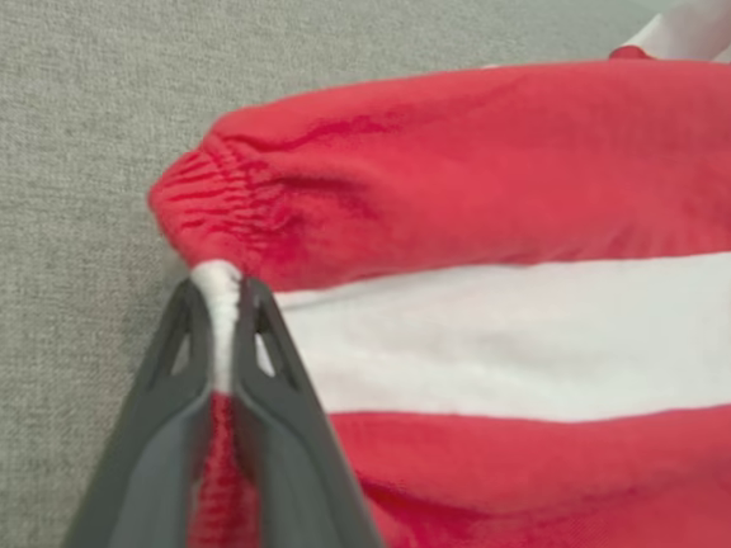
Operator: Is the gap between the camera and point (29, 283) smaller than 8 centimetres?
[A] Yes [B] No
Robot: B
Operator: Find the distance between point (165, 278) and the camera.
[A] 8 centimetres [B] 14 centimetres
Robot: B
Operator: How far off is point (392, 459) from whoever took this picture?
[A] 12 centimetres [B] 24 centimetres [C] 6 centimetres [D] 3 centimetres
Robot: A
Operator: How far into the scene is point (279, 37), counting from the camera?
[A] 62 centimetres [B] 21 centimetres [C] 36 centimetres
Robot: B
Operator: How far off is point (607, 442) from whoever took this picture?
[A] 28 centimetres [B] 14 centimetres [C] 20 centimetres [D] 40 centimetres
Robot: B
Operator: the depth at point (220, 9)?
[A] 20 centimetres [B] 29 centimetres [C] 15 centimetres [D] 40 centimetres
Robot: A
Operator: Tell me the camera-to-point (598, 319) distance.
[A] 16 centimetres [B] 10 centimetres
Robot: A
